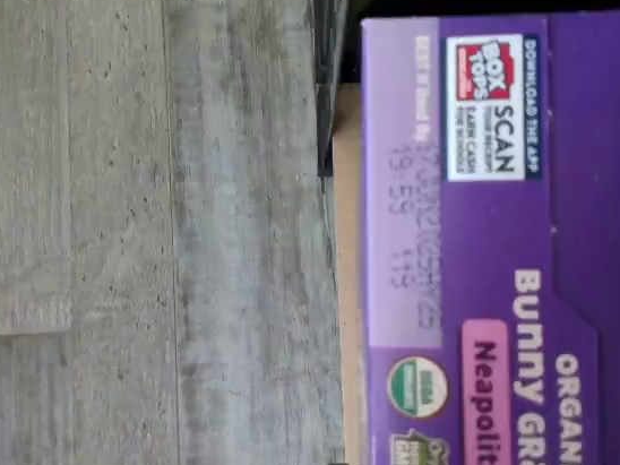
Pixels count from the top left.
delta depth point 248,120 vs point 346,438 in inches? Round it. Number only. 3
